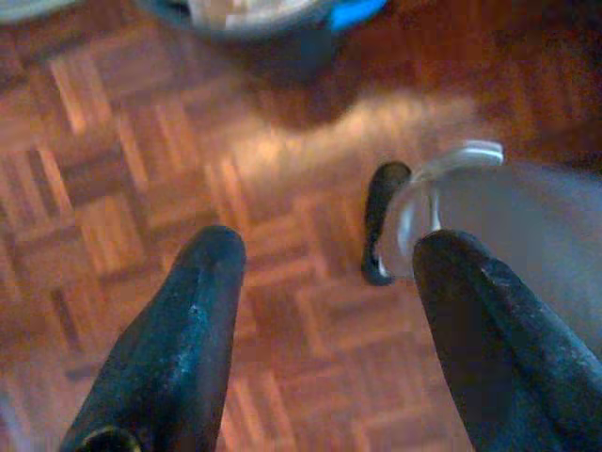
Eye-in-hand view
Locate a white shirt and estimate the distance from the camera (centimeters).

White shirt not found.

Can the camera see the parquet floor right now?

Yes.

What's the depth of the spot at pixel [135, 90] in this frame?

65.2 centimeters.

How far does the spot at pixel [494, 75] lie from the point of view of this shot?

60.4 centimeters.

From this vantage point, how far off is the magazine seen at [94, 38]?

No magazine visible.

